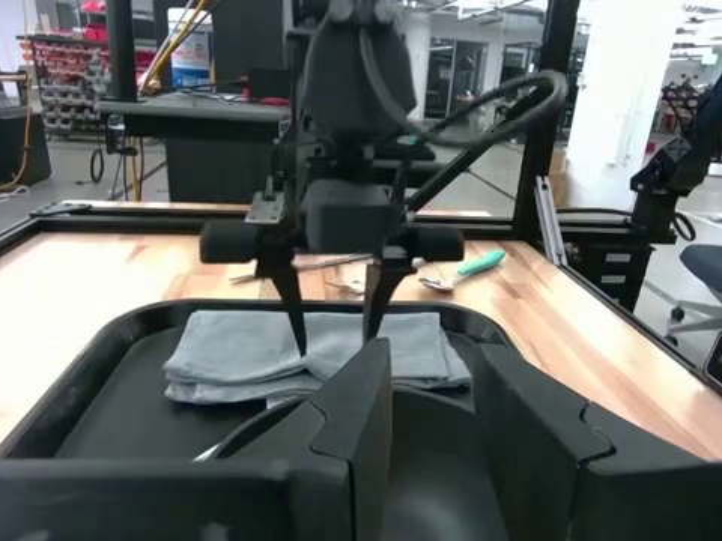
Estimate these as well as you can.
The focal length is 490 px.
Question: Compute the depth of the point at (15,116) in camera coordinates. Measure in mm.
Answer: Around 3649mm.

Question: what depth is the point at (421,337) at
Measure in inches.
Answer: Around 17.5in.

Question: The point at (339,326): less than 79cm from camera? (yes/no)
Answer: Yes.

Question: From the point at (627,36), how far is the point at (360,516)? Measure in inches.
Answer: Around 172.1in.

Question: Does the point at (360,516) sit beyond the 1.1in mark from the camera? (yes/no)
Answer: Yes.

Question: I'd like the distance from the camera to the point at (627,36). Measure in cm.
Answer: Around 351.9cm.

